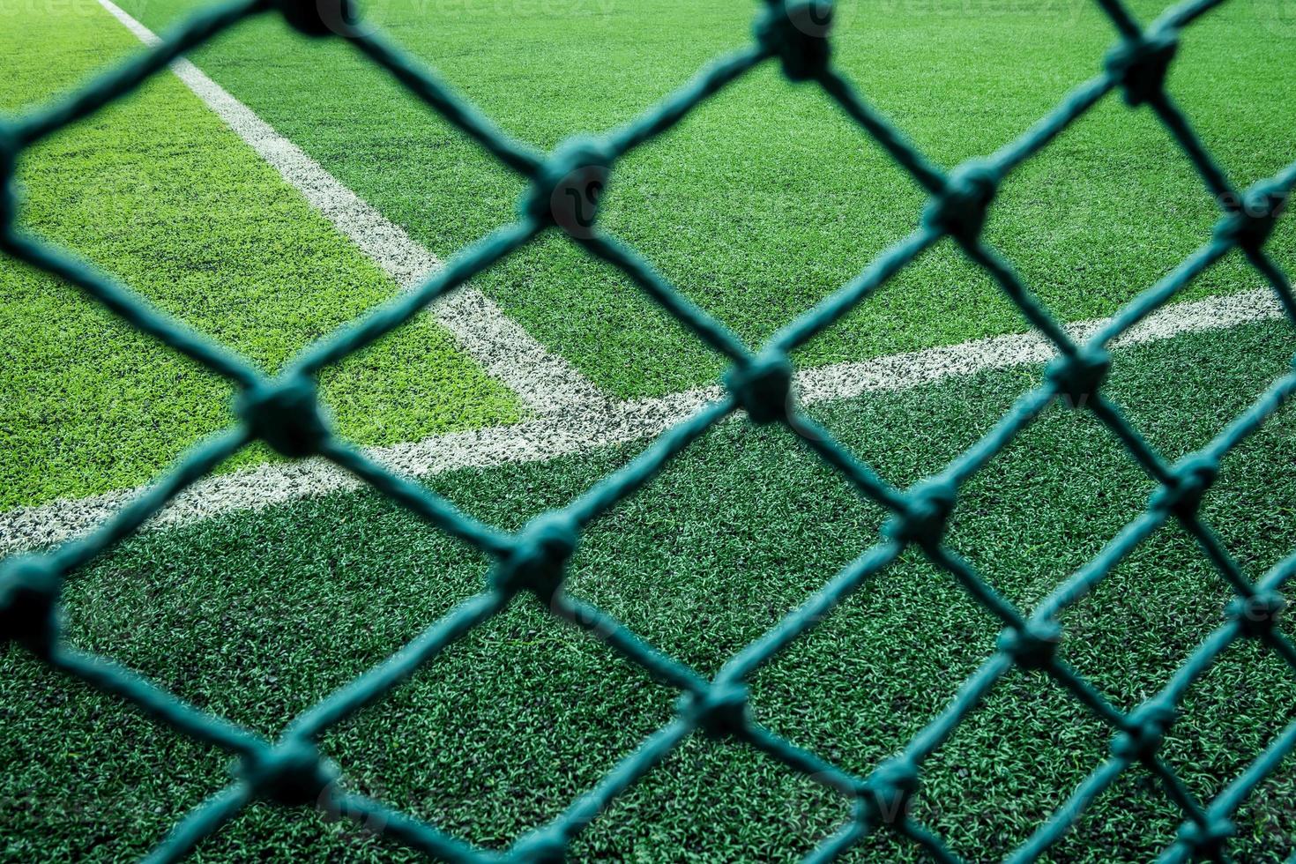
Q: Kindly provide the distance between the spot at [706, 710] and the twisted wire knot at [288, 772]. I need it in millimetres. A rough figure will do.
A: 56 millimetres
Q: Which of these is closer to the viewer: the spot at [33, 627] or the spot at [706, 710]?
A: the spot at [33, 627]
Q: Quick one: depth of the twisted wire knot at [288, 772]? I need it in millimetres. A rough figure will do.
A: 162 millimetres
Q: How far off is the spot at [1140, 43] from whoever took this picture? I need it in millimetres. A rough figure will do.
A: 190 millimetres
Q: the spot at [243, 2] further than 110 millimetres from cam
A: yes
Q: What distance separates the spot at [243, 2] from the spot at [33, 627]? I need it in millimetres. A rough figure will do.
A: 68 millimetres
